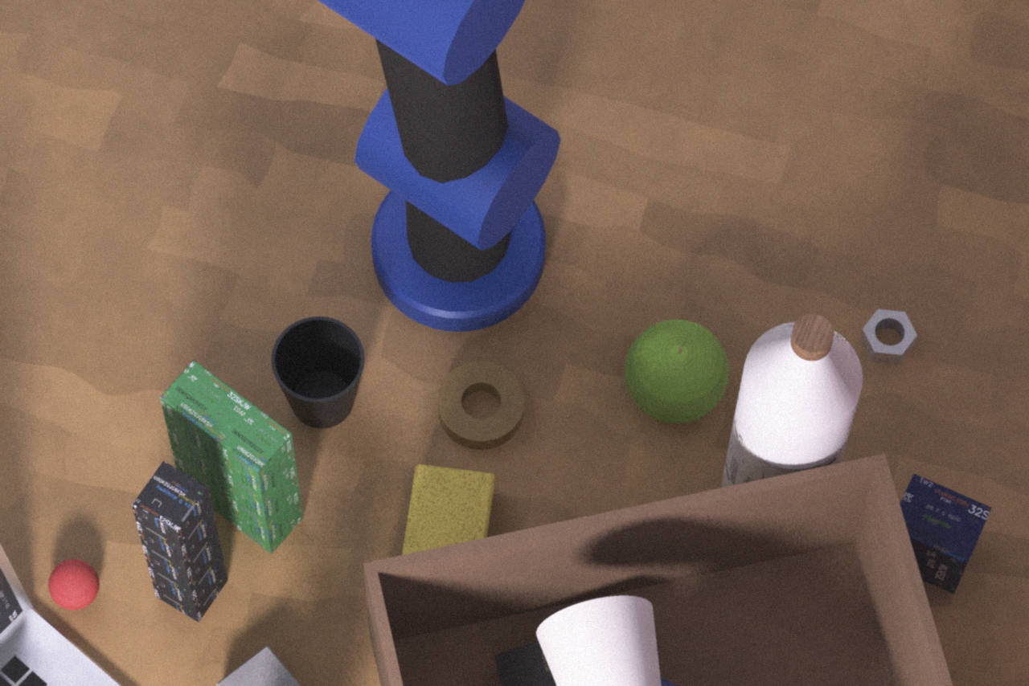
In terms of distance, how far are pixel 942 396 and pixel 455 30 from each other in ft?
2.25

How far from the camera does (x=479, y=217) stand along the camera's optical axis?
8.230 ft

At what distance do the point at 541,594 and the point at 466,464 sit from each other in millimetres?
142

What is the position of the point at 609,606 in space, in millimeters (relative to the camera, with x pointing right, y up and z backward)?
(69, -191, -2407)

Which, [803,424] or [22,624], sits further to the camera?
[22,624]

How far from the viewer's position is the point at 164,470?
2436 millimetres

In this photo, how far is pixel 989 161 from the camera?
2.78 metres

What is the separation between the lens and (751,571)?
8.617 ft

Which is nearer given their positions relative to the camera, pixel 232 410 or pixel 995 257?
pixel 232 410

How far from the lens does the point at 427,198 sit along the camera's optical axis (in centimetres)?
253.0

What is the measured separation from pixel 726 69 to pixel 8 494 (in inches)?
27.60

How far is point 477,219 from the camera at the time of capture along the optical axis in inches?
98.83

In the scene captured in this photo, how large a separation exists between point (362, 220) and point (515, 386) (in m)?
0.20

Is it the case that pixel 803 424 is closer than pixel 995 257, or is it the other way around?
pixel 803 424

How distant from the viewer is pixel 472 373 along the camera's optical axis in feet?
8.77

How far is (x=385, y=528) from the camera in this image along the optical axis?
2640mm

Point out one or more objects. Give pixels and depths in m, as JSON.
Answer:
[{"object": "box", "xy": [941, 530], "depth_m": 2.567}, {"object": "cup", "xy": [318, 369], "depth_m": 2.687}]

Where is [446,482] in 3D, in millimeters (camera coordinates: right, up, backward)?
(-54, -110, -2619)
